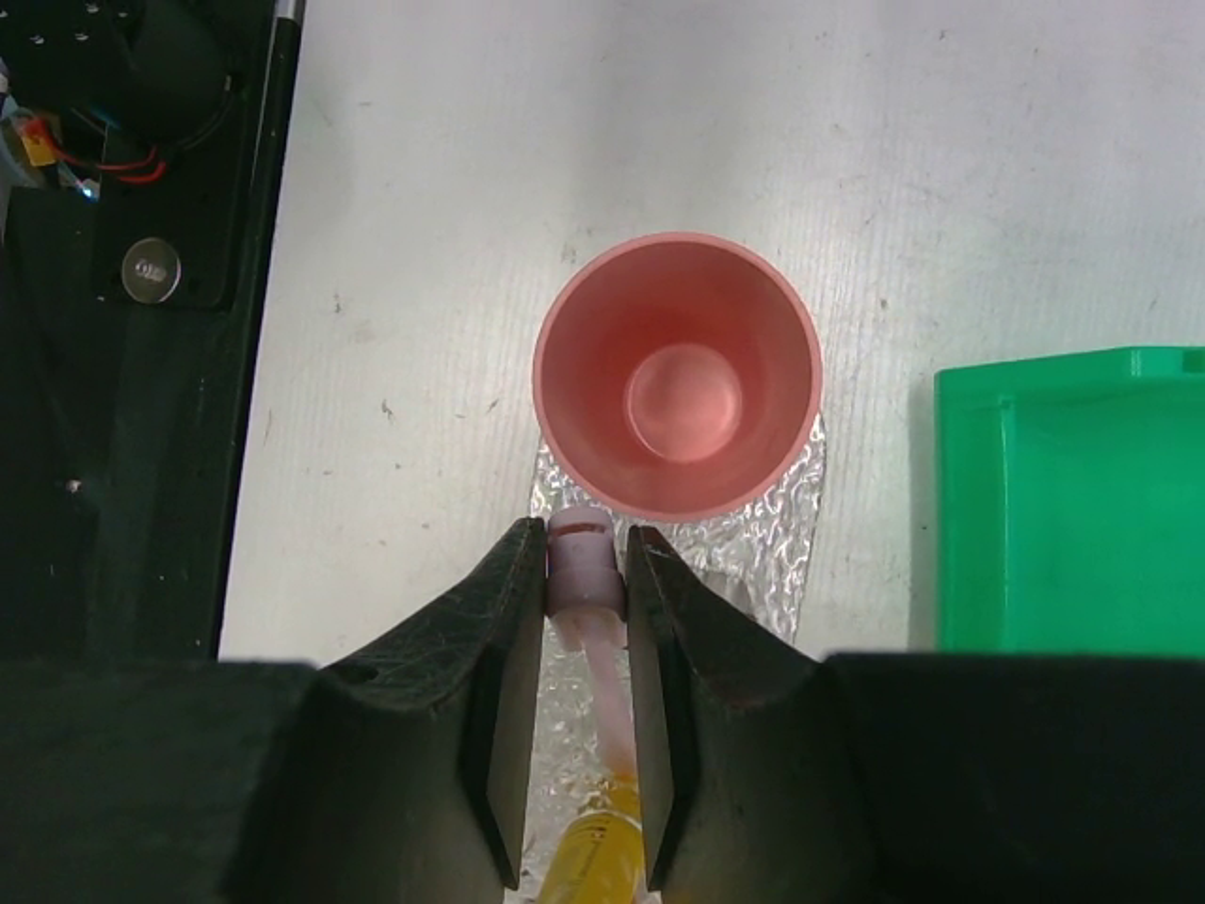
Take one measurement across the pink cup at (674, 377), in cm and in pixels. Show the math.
Actual span ≈ 7.7 cm
Edge pixels: (533, 377), (819, 377)
Span in pixels = 819 − 533 = 286 px
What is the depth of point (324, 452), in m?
0.33
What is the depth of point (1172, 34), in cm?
28.3
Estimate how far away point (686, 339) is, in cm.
29.9
